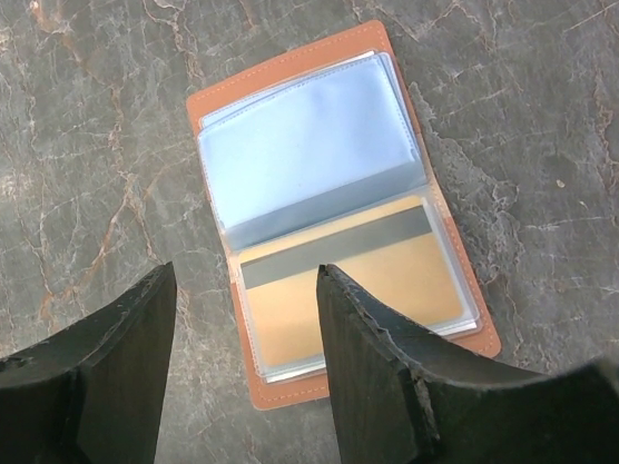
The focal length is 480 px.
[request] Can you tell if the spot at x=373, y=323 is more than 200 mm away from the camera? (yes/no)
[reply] no
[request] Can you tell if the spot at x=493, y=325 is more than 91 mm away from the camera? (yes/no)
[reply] yes
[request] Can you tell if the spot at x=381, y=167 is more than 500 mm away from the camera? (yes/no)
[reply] no
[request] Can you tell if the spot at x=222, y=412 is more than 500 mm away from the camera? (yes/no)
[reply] no
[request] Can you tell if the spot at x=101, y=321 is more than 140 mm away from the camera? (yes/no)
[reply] no
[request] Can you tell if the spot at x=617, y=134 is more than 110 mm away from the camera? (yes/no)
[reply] yes
